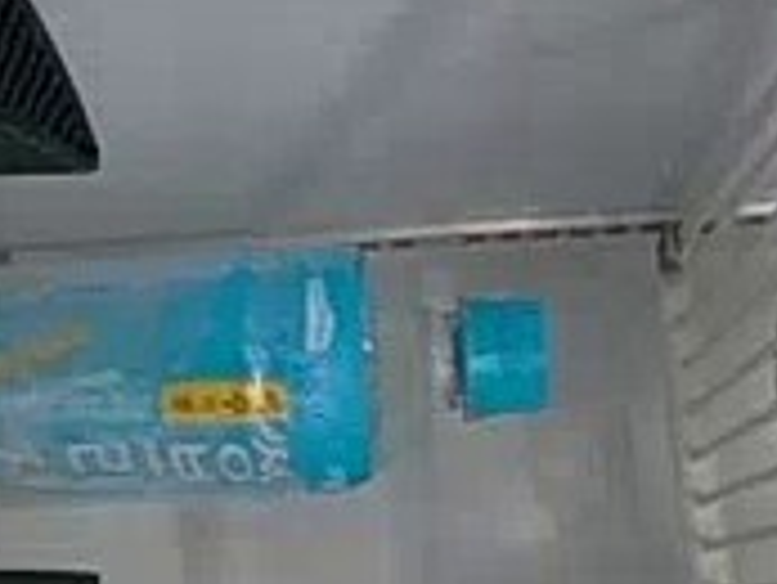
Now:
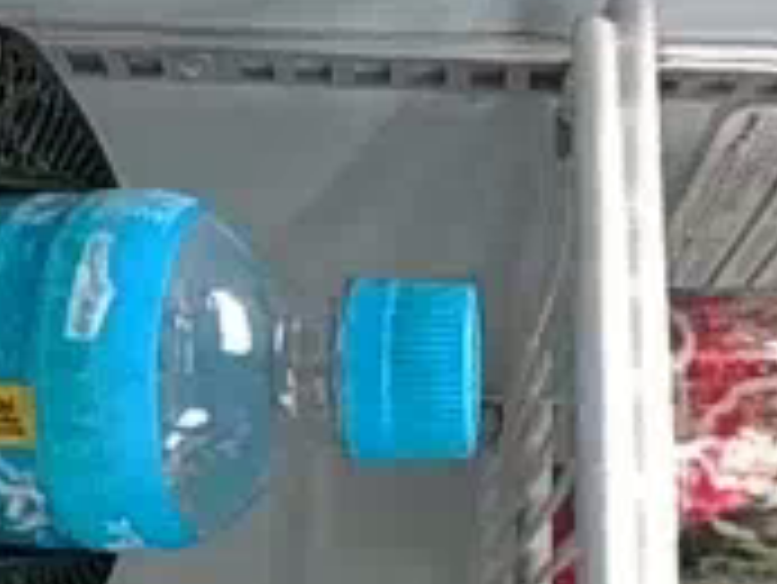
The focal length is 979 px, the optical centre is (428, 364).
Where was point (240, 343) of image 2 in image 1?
moved
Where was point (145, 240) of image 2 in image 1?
moved
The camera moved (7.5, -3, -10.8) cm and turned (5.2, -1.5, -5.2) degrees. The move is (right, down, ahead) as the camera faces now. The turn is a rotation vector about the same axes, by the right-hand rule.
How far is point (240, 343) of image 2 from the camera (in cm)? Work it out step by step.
In image 1: it moved, so can't triangulate
Depth by eye: about 16.7 cm
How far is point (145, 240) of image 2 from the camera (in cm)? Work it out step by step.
In image 1: it moved, so can't triangulate
Depth by eye: about 15.8 cm
